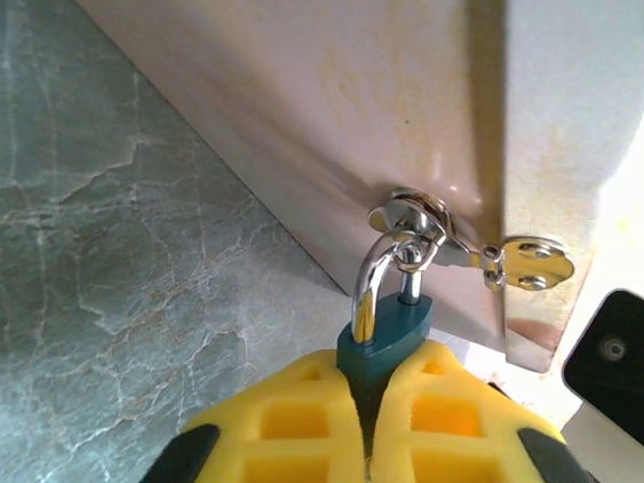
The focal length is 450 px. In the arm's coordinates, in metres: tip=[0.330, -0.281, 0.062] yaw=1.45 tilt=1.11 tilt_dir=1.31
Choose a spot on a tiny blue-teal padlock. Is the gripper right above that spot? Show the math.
Tiny blue-teal padlock: at (384, 331)
Going straight down, the gripper lands at: (188, 301)
Offset right in the image ≈ 0.001 m
Offset up in the image ≈ 0.015 m (measured in the arm's xy plane; from this camera angle, the point appears below the landing spot)
Image right, in the arm's axes = (cos(yaw), sin(yaw)) = (cos(1.45), sin(1.45)) = (0.121, 0.993)
Image up, in the arm's axes = (-sin(yaw), cos(yaw)) = (-0.993, 0.121)
Move = offset right × image right + offset up × image up = 0.001 × (0.121, 0.993) + 0.015 × (-0.993, 0.121) = (-0.015, 0.003) m
Target = tip + move = (0.330, -0.281) + (-0.015, 0.003) = (0.315, -0.278) m
Length of the move = √((-0.015)² + 0.003²) = 0.015 m
Lined up (within 0.02 m)? 0.015 < 0.02, so yes
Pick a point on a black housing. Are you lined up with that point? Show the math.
Black housing: at (641, 369)
Going straight down, the gripper lands at: (188, 301)
Offset right in the image ≈ 0.075 m
Offset up in the image ≈ -0.049 m
Image right, in the arm's axes = (cos(yaw), sin(yaw)) = (cos(1.45), sin(1.45)) = (0.121, 0.993)
Image up, in the arm's axes = (-sin(yaw), cos(yaw)) = (-0.993, 0.121)
Move = offset right × image right + offset up × image up = 0.075 × (0.121, 0.993) + (-0.049) × (-0.993, 0.121) = (0.058, 0.069) m
Target = tip + move = (0.330, -0.281) + (0.058, 0.069) = (0.388, -0.212) m
Length of the move = √(0.058² + 0.069²) = 0.090 m
Lined up (within 0.02 m)? 0.090 ≥ 0.02, so no
